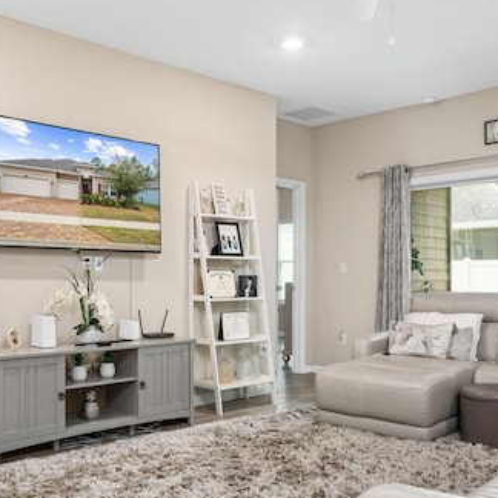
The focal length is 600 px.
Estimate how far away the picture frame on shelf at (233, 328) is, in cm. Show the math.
Endpoints: (219, 326), (250, 326)
Real span ≈ 26.2 cm
Apparent span = 250 - 219 = 31 px
Depth = focal length × real span / apparent span = 600 × 26.2 / 31 = 507.1 cm
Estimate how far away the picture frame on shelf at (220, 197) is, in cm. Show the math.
Endpoints: (217, 184), (223, 216)
Real span ≈ 27.9 cm
Apparent span = √((223 - 217)² + (216 - 184)²) = 33 px
Depth = focal length × real span / apparent span = 600 × 27.9 / 33 = 507.3 cm
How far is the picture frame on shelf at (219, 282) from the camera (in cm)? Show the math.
Endpoints: (206, 283), (236, 283)
Real span ≈ 24.9 cm
Apparent span = 236 - 206 = 30 px
Depth = focal length × real span / apparent span = 600 × 24.9 / 30 = 498.0 cm
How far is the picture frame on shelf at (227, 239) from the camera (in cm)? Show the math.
Endpoints: (229, 222), (229, 256)
Real span ≈ 28.9 cm
Apparent span = 256 - 222 = 34 px
Depth = focal length × real span / apparent span = 600 × 28.9 / 34 = 510.0 cm
